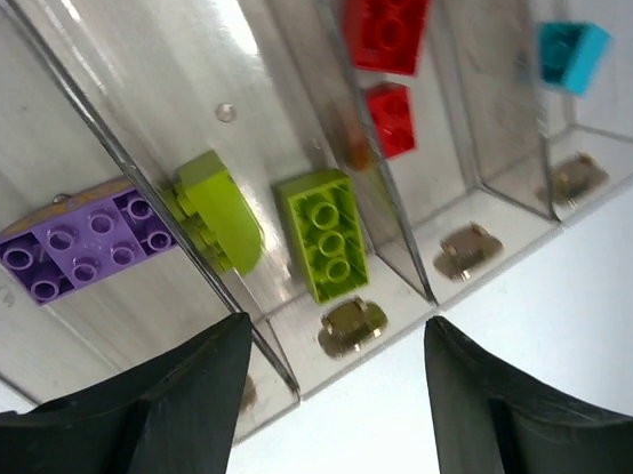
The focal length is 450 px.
Question: If a finger tracing straight across the picture must touch the lime green brick at 318,200 before the purple brick at 87,238, does it start from the right or left?
Answer: right

Question: Using column numbers that increase to the right, is the column of the lime green brick at 318,200 the smaller number compared with the purple brick at 87,238?
Answer: no

